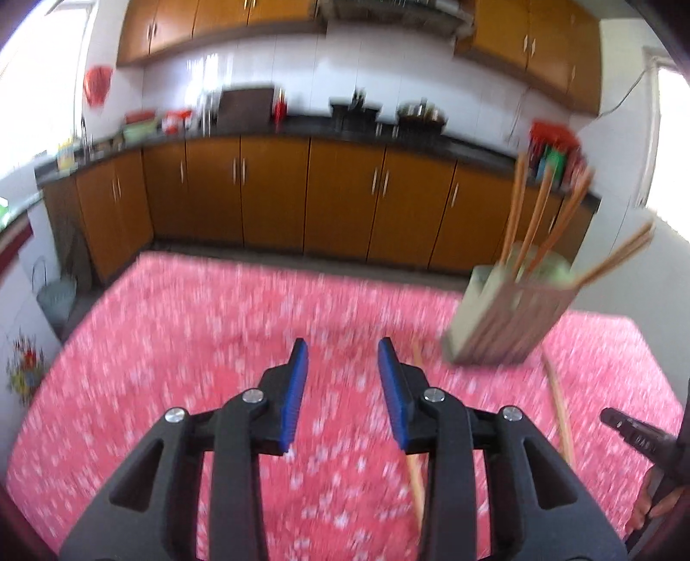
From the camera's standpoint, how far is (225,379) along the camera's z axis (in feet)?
0.811

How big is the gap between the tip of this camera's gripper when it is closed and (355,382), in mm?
157

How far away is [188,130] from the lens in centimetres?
140.6

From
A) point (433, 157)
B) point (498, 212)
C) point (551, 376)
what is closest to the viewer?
point (551, 376)

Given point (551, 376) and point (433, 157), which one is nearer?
point (551, 376)

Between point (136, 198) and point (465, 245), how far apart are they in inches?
84.50

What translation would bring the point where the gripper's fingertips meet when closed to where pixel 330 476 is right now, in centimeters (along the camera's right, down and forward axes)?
(-1.1, 13.3, 5.3)

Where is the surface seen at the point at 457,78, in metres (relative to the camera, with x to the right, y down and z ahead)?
(0.807, -1.440, 1.341)

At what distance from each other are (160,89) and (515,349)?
2768mm

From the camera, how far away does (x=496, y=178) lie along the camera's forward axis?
122.3 cm

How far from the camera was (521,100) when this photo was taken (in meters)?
1.327

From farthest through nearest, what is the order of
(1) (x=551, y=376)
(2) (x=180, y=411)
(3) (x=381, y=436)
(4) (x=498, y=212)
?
(4) (x=498, y=212)
(1) (x=551, y=376)
(3) (x=381, y=436)
(2) (x=180, y=411)

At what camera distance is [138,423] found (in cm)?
17.6

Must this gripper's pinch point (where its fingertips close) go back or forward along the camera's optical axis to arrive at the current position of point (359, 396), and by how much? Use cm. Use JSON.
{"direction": "forward", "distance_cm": 12.5}

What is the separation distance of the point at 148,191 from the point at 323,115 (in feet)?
4.395

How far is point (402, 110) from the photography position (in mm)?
1291

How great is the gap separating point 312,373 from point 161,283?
0.282m

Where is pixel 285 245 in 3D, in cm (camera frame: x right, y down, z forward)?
(-35.5, -21.9, 158.1)

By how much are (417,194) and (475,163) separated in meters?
0.377

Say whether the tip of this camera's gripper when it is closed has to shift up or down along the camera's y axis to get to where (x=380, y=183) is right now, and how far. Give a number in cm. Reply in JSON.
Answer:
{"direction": "up", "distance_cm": 55.1}

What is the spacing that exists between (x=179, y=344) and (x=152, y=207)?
174.7 cm

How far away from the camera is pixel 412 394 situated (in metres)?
0.080

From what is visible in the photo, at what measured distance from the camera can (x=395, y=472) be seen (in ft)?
0.623

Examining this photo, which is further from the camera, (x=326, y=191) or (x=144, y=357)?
(x=326, y=191)

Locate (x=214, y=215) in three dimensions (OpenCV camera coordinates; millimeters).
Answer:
(-804, -412, 1478)

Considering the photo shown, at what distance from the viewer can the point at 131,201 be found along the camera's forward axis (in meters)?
1.253

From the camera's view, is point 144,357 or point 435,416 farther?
point 144,357
